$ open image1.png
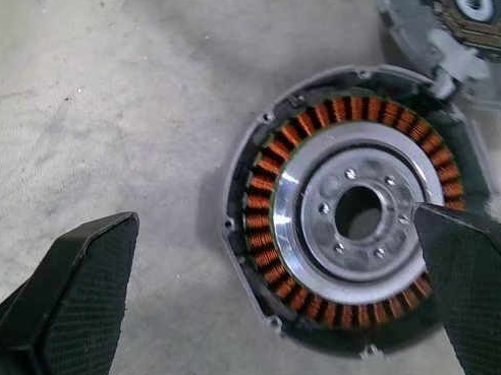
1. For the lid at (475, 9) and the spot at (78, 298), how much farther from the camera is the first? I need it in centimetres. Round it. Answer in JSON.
{"estimate_cm": 8}
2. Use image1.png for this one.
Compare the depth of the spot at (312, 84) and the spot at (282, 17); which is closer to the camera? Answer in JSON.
{"estimate": "spot at (312, 84)"}
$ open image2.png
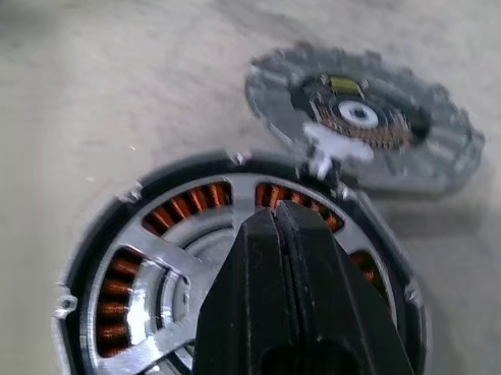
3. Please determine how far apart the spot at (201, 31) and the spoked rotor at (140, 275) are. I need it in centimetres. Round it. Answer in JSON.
{"estimate_cm": 15}
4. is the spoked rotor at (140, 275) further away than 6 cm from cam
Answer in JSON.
{"estimate": true}
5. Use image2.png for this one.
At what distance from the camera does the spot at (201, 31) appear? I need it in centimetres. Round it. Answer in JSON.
{"estimate_cm": 21}
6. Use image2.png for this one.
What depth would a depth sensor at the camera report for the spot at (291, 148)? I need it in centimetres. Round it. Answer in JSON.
{"estimate_cm": 14}
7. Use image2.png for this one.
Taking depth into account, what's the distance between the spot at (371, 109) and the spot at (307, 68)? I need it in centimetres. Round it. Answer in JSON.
{"estimate_cm": 3}
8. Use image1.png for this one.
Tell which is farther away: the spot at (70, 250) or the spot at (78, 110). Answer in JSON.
{"estimate": "spot at (78, 110)"}
